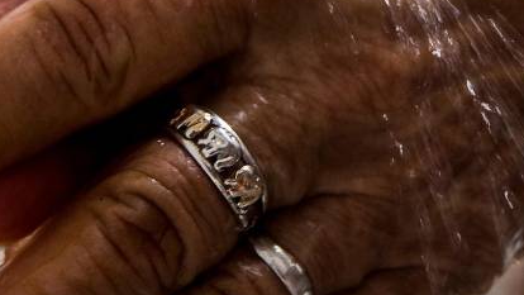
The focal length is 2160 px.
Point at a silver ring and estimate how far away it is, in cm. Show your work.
Location: (223, 161)
Edge pixels: (184, 106), (262, 217)
Span in pixels = sqrt((262 - 184)**2 + (217 - 106)**2) = 136 px
Actual span ~ 2.0 cm
Depth = focal length * actual span / span in pixels = 2160 * 2.0 / 136 = 31.8 cm
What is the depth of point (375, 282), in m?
0.335
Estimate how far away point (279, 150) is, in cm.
32.2
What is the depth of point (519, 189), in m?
0.344
